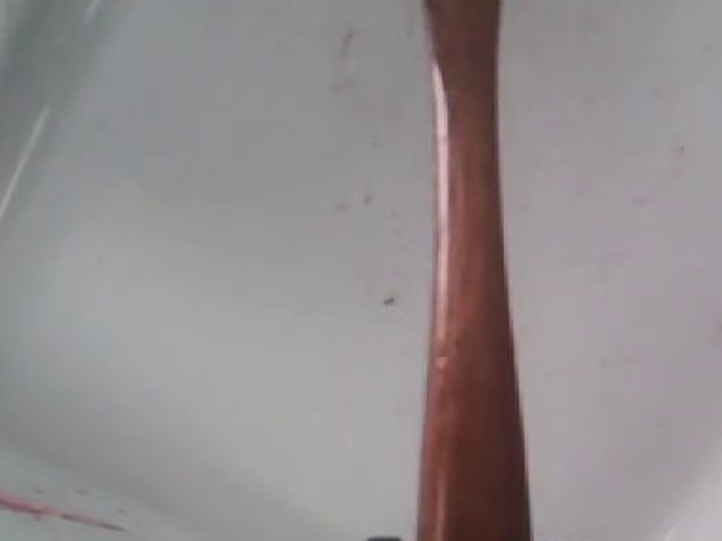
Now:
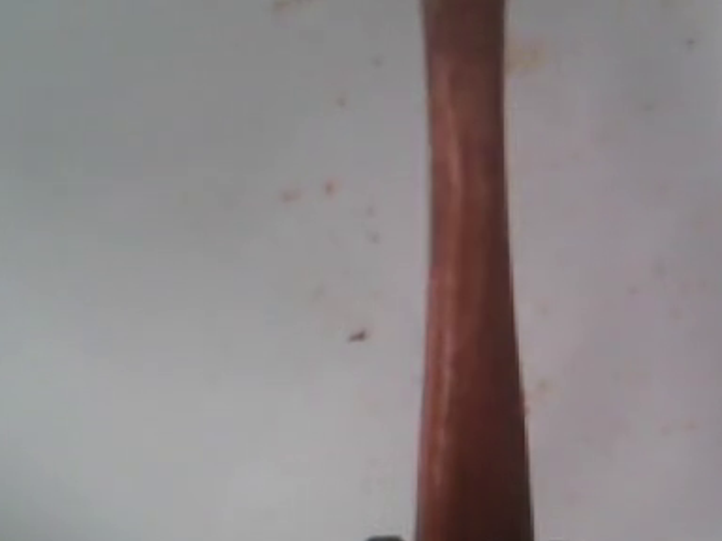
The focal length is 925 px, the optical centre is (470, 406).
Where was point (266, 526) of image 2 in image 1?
[330, 449]
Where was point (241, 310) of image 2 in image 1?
[311, 289]
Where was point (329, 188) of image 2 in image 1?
[368, 203]
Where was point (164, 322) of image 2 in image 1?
[260, 299]
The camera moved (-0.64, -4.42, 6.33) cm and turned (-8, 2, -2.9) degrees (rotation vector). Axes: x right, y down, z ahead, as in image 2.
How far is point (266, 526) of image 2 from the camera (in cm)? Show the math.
Match in image 1: (330, 449)
Lens distortion: small
With the camera's turn undone = (330, 449) rotated by (8, -2, 2.9) degrees = (297, 311)
Parallax in y = 311 - 526 = -215 px
Pixels from centre = 311 - 406 = -95 px
Depth = (focal length * move down - pixels from centre * move ahead) / parallax = (925 * (-4.42) - (-95) * 6.33) / (-215) = (-4088.5 - (-601.35)) / (-215) = -3487.15 / (-215) = 16.2 cm
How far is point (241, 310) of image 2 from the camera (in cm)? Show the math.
Match in image 1: (311, 289)
Lens distortion: small
With the camera's turn undone = (311, 289) rotated by (8, -2, 2.9) degrees = (282, 144)
Parallax in y = 144 - 310 = -166 px
Pixels from centre = 144 - 406 = -262 px
Depth = (focal length * move down - pixels from centre * move ahead) / parallax = (925 * (-4.42) - (-262) * 6.33) / (-166) = (-4088.5 - (-1658.46)) / (-166) = -2430.04 / (-166) = 14.6 cm
